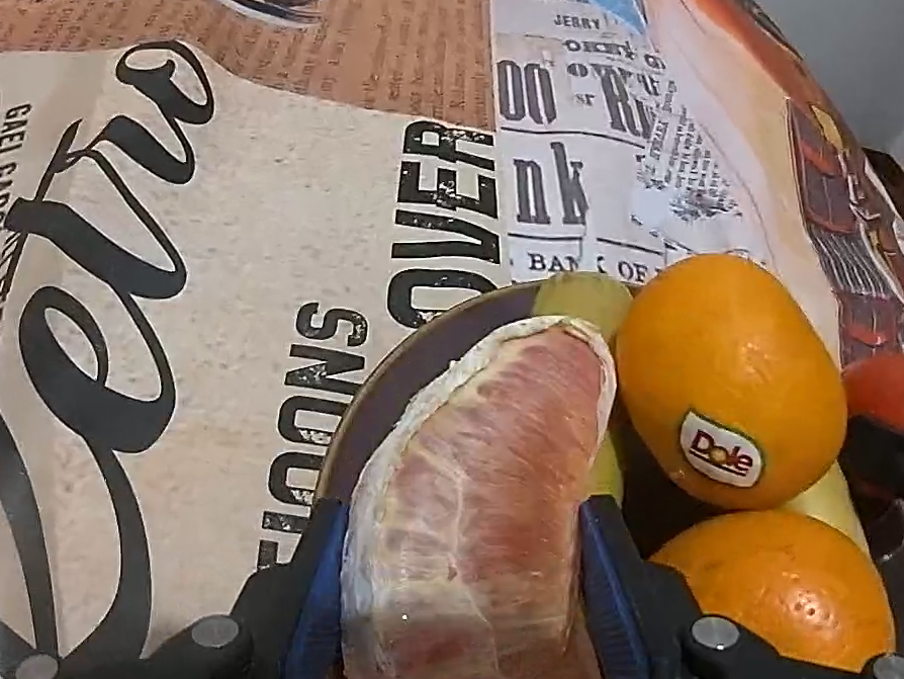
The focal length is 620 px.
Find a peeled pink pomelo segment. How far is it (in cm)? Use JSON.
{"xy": [469, 665], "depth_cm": 8.9}
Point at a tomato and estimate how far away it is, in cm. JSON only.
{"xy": [902, 391], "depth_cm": 15.5}
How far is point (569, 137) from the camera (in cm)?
28.9
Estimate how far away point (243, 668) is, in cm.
7.0
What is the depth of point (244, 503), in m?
0.151
